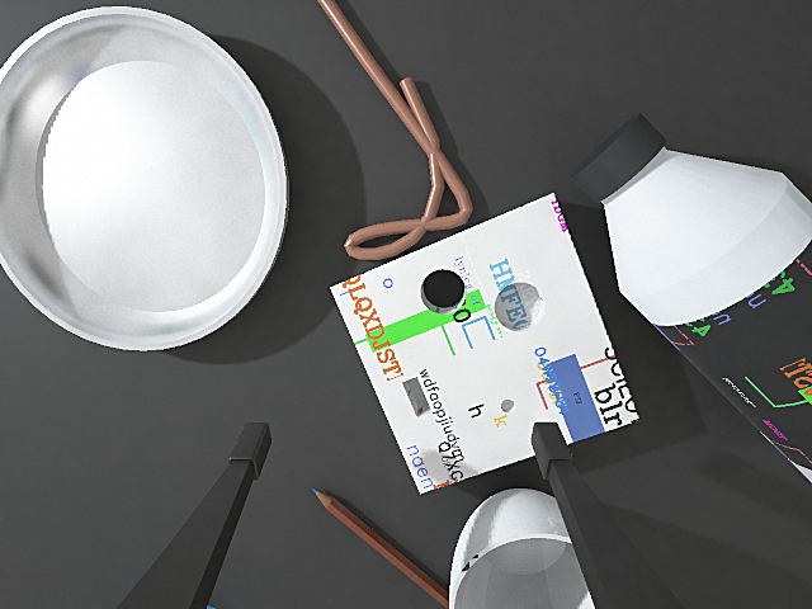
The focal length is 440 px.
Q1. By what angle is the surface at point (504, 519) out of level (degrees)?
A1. 86

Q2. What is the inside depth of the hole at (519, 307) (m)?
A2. 0.01

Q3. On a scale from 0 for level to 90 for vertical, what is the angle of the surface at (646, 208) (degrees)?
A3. 43

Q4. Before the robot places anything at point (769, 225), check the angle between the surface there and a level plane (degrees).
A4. 11

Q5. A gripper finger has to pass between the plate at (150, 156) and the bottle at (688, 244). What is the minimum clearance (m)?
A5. 0.11

